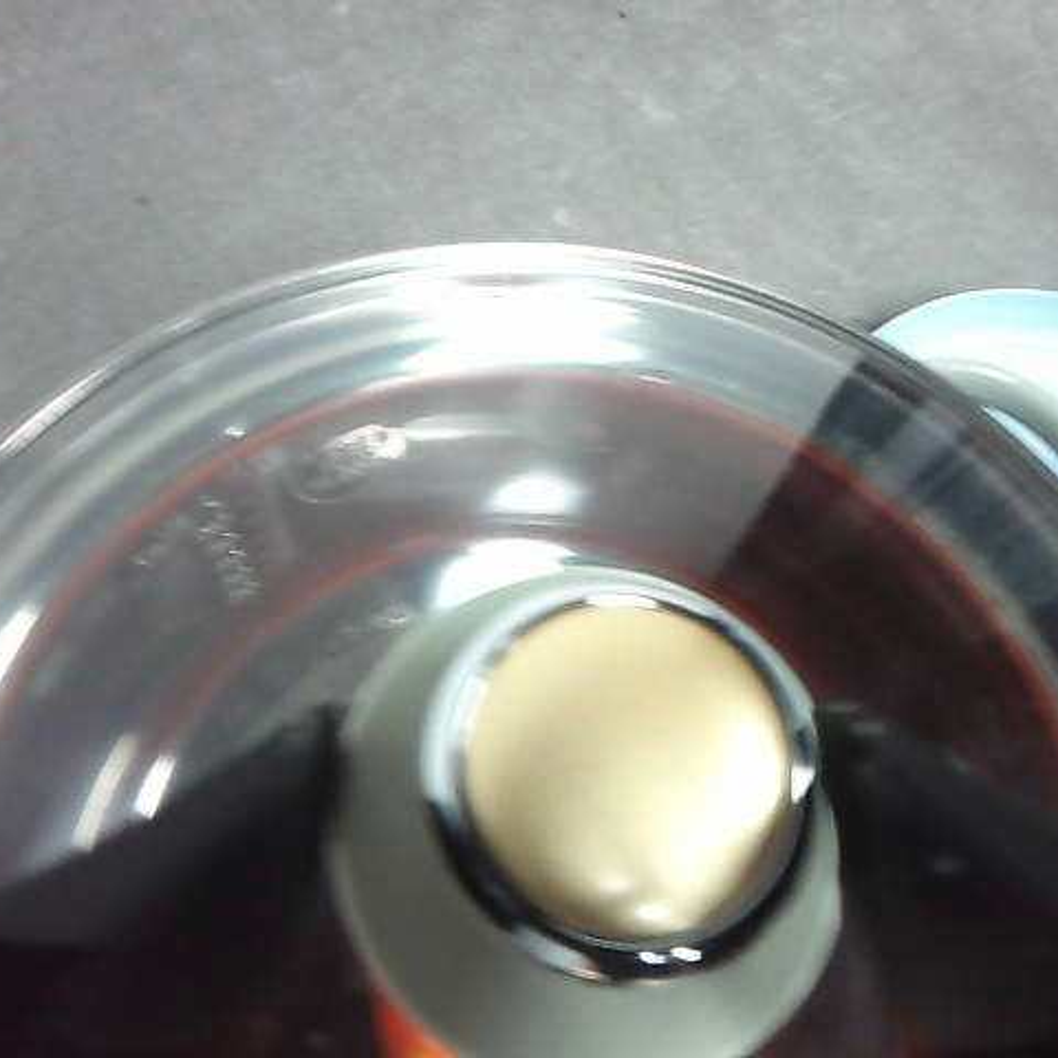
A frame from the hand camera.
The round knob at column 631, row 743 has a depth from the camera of 11cm.
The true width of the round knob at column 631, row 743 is 4cm.
